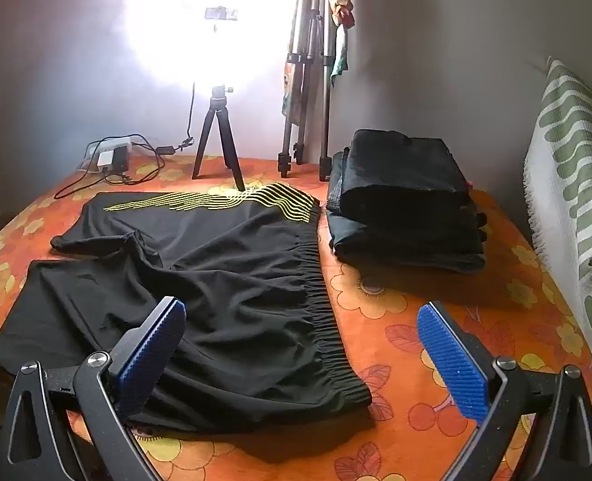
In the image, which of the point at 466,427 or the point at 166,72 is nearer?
the point at 466,427

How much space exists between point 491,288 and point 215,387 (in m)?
0.389

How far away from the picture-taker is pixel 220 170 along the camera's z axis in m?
0.607

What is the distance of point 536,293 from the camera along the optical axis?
0.328 metres

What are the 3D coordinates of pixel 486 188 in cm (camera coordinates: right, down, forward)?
(50.6, -13.1, 61.1)

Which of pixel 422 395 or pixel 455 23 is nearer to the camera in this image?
pixel 422 395

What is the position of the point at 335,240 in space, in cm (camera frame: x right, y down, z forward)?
(4.9, 0.0, 34.7)

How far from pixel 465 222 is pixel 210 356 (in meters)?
0.348

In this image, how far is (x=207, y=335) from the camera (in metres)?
0.271

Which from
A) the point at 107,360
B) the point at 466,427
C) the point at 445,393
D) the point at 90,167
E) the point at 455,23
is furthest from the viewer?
the point at 90,167

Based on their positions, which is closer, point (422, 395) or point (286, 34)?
point (422, 395)

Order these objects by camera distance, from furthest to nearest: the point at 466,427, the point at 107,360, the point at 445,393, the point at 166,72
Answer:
the point at 166,72
the point at 445,393
the point at 466,427
the point at 107,360

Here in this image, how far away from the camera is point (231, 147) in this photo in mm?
497

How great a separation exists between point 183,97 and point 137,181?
230 mm

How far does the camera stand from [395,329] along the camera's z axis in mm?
296

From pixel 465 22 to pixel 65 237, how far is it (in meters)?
0.909

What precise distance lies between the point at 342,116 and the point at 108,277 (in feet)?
1.812

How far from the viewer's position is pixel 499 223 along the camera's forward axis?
50.0 cm

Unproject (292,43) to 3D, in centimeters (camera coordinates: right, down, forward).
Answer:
(-0.7, -36.5, 42.9)

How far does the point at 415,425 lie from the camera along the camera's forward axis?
202mm

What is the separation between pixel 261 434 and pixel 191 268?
0.218m

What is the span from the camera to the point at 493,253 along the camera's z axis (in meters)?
0.412

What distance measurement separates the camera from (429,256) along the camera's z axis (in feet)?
1.177
